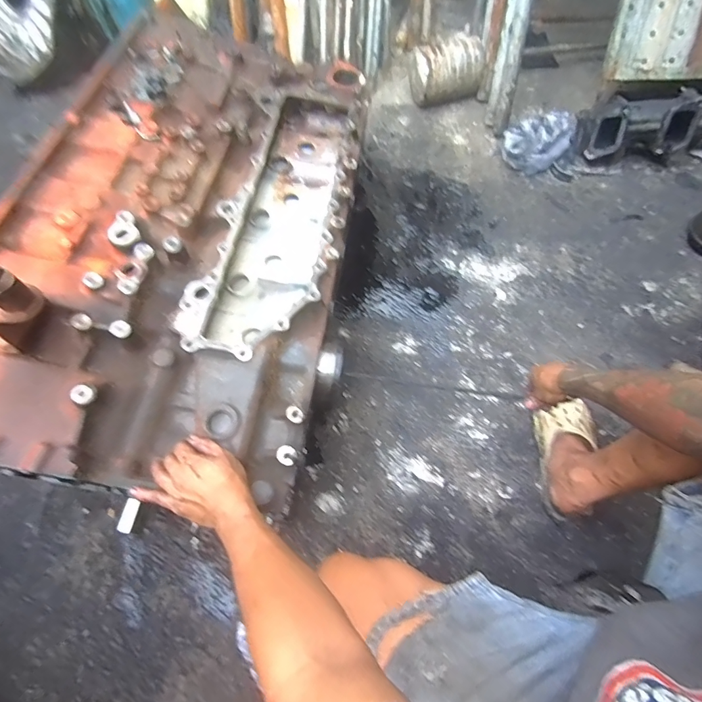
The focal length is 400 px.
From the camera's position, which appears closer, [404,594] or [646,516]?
[404,594]

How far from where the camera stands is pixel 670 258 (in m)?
0.946

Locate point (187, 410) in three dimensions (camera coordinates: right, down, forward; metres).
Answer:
(-0.246, 0.090, 0.598)

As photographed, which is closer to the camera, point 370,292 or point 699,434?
point 699,434

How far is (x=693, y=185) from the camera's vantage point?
101.8cm

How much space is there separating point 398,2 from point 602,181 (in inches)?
41.38

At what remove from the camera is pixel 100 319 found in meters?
0.581

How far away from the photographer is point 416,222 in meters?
1.078

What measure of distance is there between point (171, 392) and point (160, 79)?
0.622 meters

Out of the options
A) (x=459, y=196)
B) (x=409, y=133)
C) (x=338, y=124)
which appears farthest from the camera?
(x=409, y=133)

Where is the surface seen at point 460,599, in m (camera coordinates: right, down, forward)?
(0.134, 0.305, 0.486)

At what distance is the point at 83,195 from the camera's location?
0.656 meters

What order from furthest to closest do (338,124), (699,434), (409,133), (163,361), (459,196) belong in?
(409,133)
(459,196)
(338,124)
(163,361)
(699,434)

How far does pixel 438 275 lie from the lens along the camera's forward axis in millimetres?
994

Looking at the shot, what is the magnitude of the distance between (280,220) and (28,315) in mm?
445

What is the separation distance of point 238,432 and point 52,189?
1.692 feet

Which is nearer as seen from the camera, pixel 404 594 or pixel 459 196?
pixel 404 594

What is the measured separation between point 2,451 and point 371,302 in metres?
0.726

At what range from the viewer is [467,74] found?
116.7cm

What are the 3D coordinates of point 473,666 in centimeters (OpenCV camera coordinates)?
(13.1, 33.6, 42.2)

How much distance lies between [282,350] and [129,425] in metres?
0.243

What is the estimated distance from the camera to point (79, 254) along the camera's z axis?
63.1 centimetres

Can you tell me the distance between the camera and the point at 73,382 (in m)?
0.551
